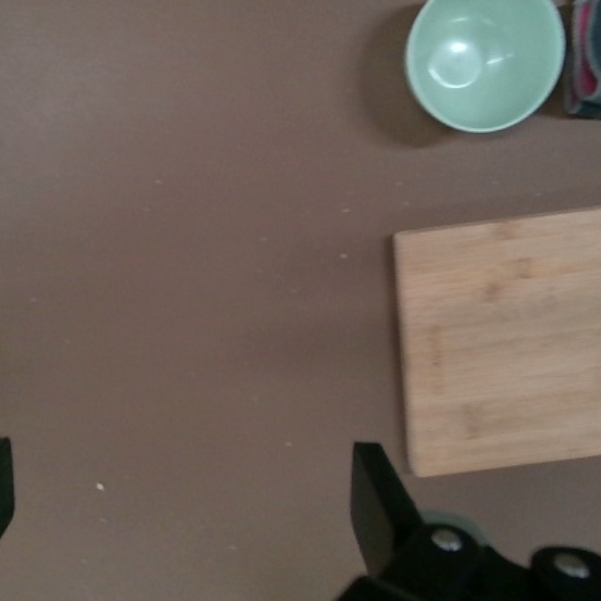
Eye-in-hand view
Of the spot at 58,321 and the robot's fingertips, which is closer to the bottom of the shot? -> The robot's fingertips
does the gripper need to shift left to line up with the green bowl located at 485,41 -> Nope
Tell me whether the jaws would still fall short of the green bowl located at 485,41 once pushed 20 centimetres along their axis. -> Yep
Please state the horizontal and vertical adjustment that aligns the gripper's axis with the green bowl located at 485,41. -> Right by 22.8 centimetres and up by 19.1 centimetres
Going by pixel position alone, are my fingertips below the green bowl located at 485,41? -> Yep
